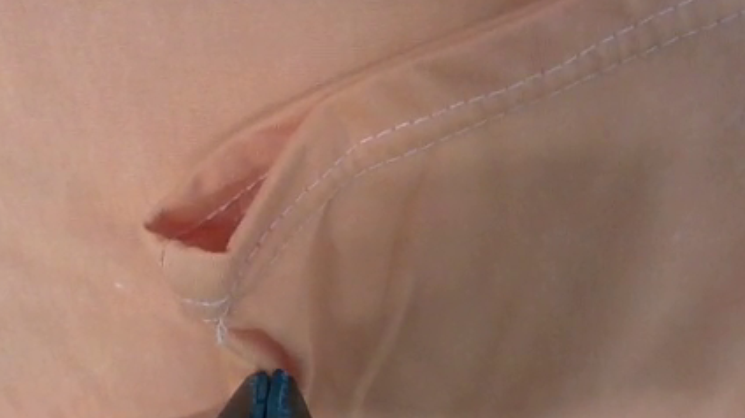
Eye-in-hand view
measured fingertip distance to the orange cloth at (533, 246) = 0.065m.
